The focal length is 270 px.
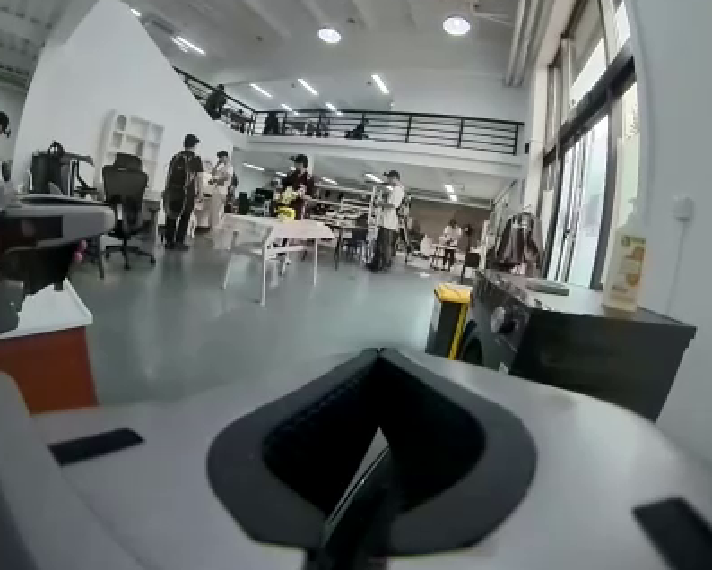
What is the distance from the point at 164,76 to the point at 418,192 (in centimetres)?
616.9

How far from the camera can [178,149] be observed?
4.412 metres

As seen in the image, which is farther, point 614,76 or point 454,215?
point 454,215

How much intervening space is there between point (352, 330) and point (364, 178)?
4921 mm

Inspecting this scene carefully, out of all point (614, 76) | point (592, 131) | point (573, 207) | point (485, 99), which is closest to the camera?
point (614, 76)

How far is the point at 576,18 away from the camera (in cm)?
190.7

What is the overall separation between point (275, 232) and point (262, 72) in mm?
6157

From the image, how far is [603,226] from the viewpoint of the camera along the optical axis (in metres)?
1.759

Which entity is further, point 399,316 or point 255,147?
point 255,147

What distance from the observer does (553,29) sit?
2372mm

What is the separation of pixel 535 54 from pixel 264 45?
6.583m

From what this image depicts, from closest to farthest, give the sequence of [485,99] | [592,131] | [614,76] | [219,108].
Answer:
[614,76] → [592,131] → [485,99] → [219,108]

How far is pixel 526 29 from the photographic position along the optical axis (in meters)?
2.748

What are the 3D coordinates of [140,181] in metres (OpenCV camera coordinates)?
(-2.313, -0.955, 2.345)

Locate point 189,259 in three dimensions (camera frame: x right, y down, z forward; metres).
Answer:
(-2.292, -0.270, 3.464)

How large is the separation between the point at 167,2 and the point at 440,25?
6738 millimetres

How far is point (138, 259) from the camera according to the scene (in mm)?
2910

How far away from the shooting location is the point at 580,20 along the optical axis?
1844mm

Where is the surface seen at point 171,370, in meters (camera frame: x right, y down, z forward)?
(-1.048, 0.526, 1.438)

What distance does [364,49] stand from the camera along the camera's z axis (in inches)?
190.36

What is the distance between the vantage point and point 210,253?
3958mm

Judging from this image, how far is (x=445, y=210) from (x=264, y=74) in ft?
19.612
